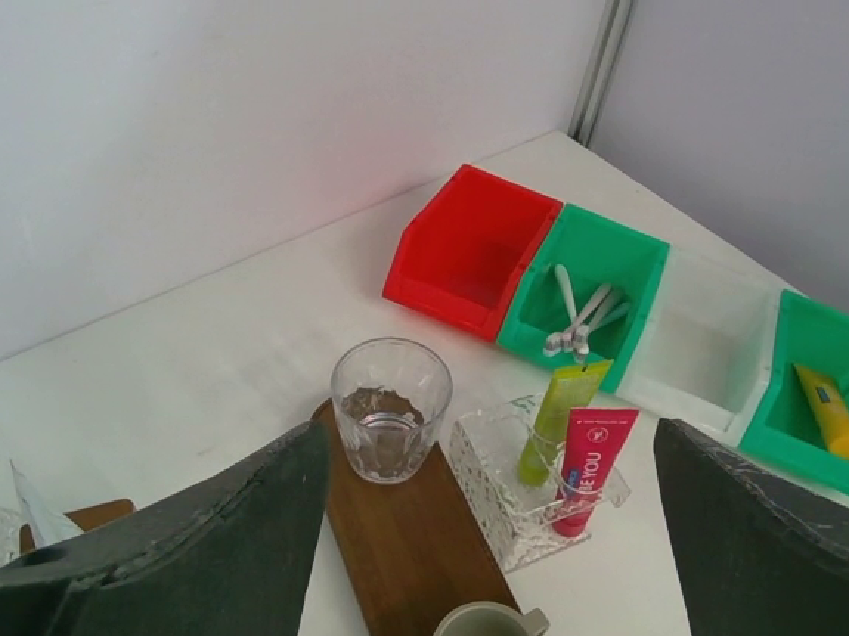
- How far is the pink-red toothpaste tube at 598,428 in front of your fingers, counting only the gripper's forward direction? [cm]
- around 15.1 cm
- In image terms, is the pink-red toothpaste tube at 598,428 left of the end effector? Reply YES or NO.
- NO
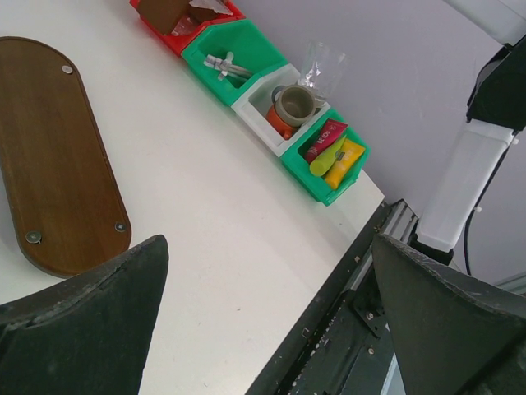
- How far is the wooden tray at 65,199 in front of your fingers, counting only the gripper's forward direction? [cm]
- around 14.3 cm
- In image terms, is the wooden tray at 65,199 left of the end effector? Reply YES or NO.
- YES
